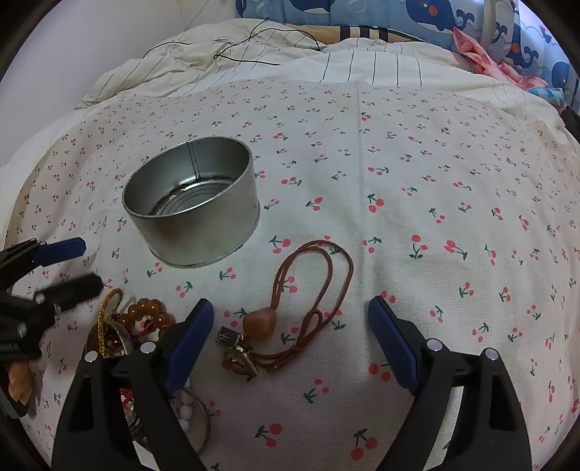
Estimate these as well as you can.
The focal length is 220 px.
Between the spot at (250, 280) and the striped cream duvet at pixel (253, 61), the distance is 25 in.
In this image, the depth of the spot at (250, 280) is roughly 5 in.
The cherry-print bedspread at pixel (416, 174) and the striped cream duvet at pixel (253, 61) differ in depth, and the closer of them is the cherry-print bedspread.
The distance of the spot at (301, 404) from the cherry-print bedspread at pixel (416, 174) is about 7 in.
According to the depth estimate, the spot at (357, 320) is 4 in from the camera.
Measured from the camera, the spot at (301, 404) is 3 in away.
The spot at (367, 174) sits 7 in from the camera.
